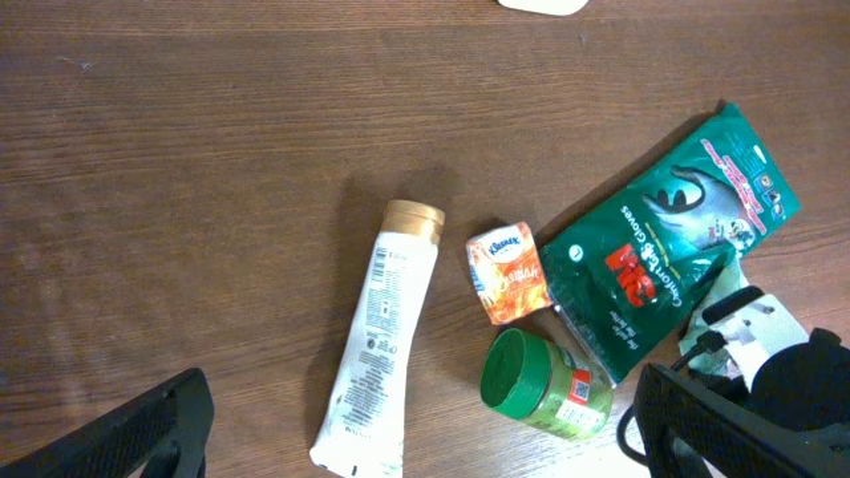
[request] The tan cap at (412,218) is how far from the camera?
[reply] 12.7 in
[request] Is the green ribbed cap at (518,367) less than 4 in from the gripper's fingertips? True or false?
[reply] false
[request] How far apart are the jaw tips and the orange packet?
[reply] 10.5 in
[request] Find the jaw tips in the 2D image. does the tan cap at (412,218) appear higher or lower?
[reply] higher
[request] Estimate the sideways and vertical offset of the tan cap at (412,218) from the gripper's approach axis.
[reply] 0.4 in to the left, 2.2 in down
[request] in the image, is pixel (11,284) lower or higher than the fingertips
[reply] higher
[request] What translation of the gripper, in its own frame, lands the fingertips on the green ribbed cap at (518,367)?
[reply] 2.7 in to the right, 5.9 in down, 6.8 in forward
